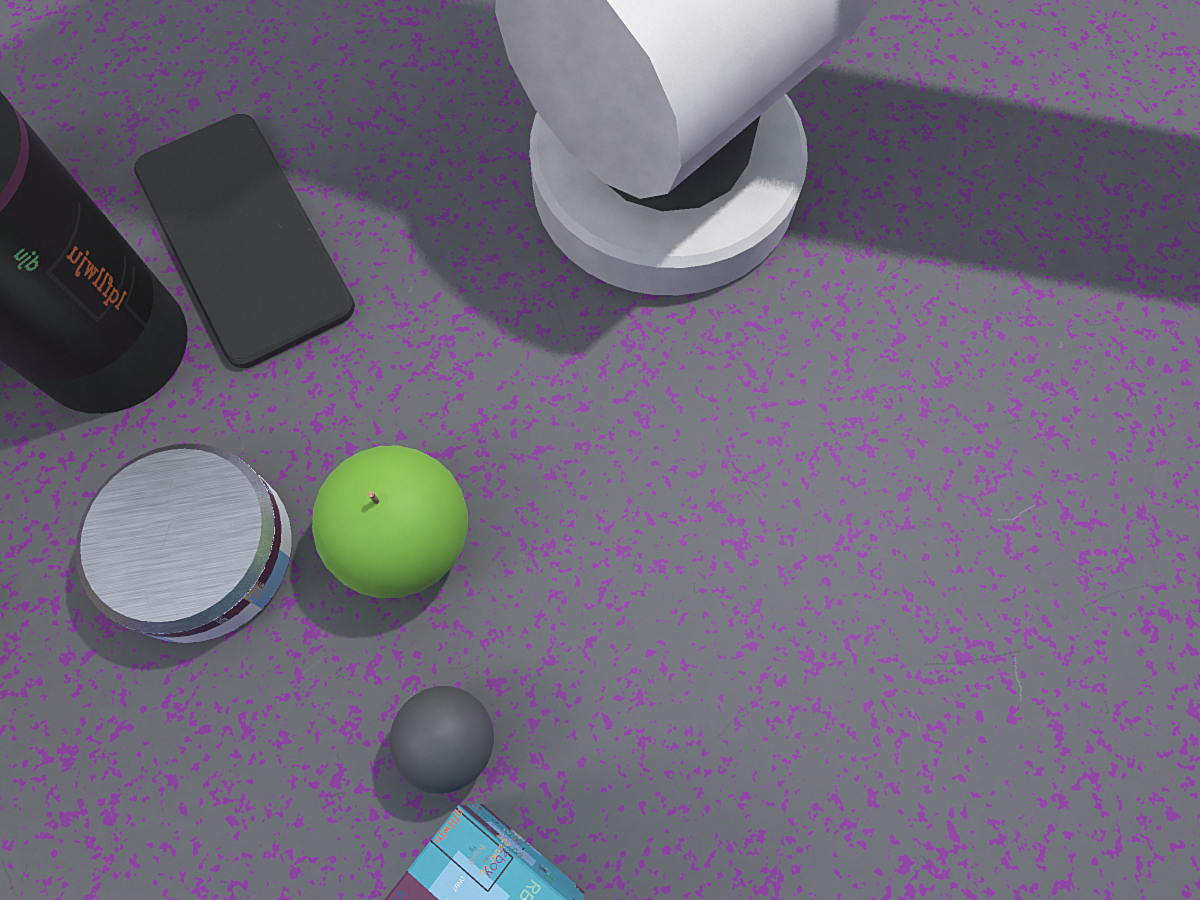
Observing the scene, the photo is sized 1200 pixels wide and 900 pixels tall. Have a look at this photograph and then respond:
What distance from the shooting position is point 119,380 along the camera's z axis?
0.446m

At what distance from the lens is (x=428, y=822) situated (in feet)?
1.331

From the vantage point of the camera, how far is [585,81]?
1.260 ft

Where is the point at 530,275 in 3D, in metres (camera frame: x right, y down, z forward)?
(-0.036, -0.090, 0.496)

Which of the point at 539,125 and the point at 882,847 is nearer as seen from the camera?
the point at 882,847

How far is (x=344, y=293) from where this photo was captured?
1.582 feet

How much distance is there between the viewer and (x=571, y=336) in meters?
0.484

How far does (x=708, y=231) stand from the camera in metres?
0.465

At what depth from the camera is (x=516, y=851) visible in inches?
13.43

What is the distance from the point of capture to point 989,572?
17.50 inches

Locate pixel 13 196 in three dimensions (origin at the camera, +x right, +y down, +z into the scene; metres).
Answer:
(-0.209, -0.090, 0.341)

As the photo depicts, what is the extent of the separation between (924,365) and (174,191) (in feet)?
1.306

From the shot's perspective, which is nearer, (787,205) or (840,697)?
(840,697)

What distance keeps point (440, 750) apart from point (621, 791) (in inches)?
3.34

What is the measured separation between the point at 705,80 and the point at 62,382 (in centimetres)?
31.1

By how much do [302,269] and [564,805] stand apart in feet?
0.951

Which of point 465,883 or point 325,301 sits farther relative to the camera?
point 325,301
